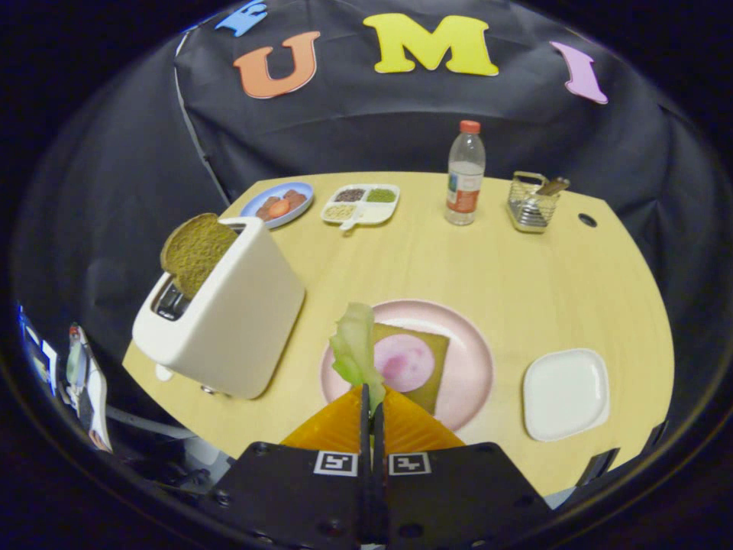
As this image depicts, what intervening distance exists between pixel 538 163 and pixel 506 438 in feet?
2.79

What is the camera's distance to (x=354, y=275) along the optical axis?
41.0 centimetres

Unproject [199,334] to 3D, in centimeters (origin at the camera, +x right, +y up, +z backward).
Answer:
(-16.4, -6.5, -19.2)

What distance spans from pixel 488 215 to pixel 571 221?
8.82 inches

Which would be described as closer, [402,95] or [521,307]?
[521,307]

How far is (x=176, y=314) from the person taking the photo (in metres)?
0.22

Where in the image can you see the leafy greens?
[356, 347]

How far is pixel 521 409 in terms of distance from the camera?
0.709 feet

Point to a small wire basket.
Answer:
(532, 202)

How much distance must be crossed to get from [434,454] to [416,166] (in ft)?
2.72

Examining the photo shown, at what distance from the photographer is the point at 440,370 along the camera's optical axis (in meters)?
0.26

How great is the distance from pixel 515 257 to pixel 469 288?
12.2 cm

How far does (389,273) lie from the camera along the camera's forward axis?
40.2cm

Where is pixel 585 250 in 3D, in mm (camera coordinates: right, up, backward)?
(449, 60, -353)

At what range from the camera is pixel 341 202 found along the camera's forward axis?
0.54 metres

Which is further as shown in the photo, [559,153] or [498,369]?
[559,153]

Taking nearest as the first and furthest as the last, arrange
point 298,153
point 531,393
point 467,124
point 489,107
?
1. point 531,393
2. point 467,124
3. point 489,107
4. point 298,153

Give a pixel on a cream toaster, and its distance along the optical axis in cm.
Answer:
[230, 313], 23.2 cm

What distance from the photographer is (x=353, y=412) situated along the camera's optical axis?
0.339ft

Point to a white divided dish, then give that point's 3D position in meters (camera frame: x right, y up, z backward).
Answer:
[360, 203], at (-0.014, 0.180, -0.521)

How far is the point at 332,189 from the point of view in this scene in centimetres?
62.5

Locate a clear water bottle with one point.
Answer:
(465,174)

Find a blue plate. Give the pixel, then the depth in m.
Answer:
(297,211), 0.533 m
